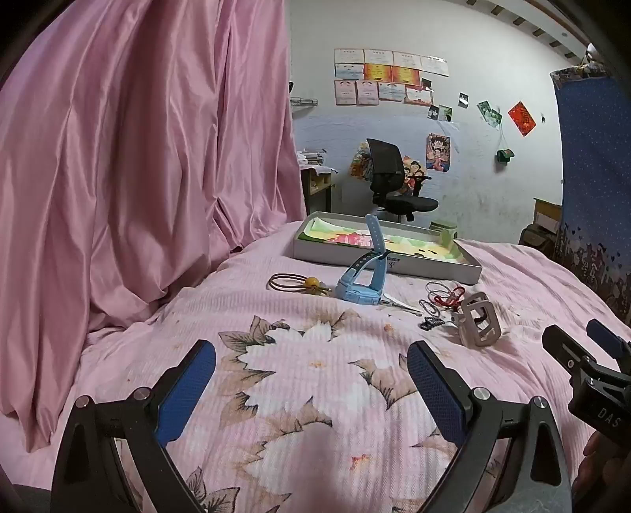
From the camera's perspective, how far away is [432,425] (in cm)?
12.3

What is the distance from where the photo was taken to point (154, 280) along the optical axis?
0.422m

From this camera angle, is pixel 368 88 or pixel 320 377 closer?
pixel 320 377

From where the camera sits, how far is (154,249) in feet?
1.428

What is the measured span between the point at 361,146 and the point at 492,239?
66.23 inches

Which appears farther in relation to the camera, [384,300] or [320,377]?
[384,300]

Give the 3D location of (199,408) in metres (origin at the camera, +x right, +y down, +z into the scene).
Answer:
(-0.079, 0.095, 0.141)

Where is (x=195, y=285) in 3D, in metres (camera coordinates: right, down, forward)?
(-0.271, 0.025, 0.520)

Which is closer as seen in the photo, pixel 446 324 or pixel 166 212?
pixel 446 324

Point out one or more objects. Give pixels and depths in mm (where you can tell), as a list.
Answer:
- black office chair (394, 176)
- shallow grey box (433, 268): 372 mm
- blue patterned cloth (595, 176)
- small black clip (430, 324): 258 mm
- yellow bead (312, 282): 290 mm
- light blue watch (361, 281)

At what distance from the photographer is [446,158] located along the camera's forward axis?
1877 millimetres

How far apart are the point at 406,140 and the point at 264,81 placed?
1473 millimetres

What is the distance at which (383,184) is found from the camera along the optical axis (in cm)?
174.8

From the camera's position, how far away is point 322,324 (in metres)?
0.223

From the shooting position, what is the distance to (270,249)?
1.455ft

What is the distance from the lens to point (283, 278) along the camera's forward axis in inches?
12.63

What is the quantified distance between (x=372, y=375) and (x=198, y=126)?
0.724 m

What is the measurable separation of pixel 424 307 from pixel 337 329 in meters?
0.145
